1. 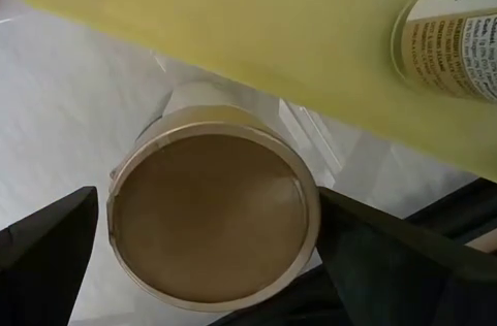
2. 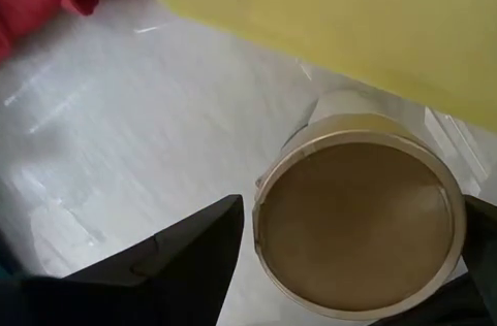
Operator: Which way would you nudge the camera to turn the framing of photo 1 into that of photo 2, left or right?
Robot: Left.
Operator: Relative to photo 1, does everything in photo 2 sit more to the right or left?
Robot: Right.
